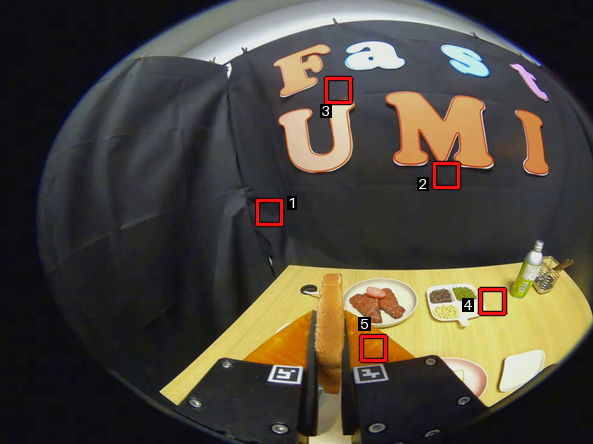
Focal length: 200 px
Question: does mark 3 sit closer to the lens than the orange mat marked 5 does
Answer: No

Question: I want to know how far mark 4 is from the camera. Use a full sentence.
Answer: The estimated depth of mark 4 from the camera is 31.7cm.

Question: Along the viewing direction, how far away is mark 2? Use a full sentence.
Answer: Relative to the camera, mark 2 sits at a depth of 52.3cm.

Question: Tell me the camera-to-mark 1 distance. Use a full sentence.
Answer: Relative to the camera, mark 1 sits at a depth of 96.8cm.

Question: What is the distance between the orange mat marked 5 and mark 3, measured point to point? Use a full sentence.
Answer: The 3D distance between the orange mat marked 5 and mark 3 comes to 83.5cm.

